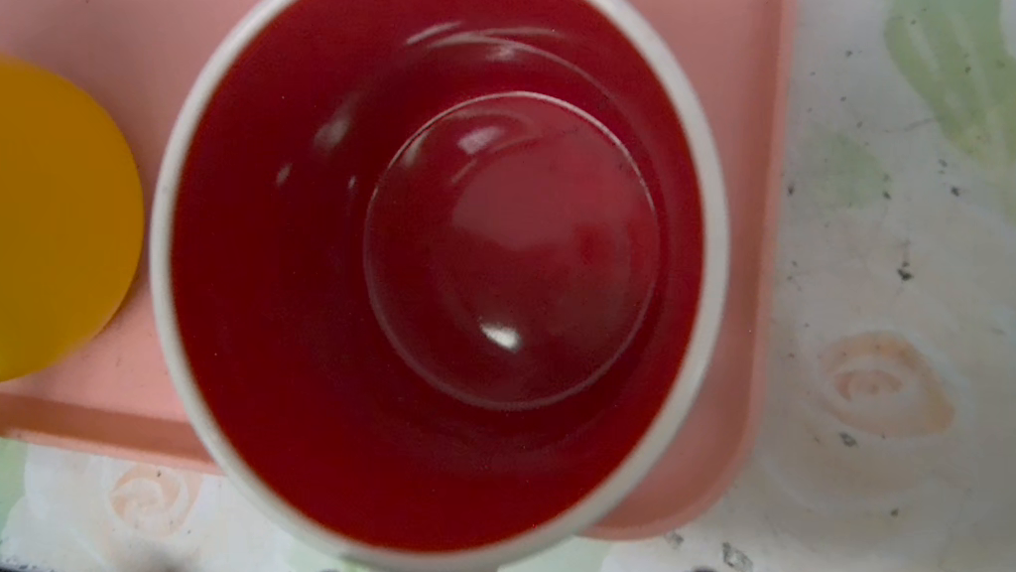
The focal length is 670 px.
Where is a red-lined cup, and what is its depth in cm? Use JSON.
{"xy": [437, 237], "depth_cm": 16.6}
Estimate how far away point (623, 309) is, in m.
0.159
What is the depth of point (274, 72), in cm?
11.2
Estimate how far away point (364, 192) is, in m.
0.157
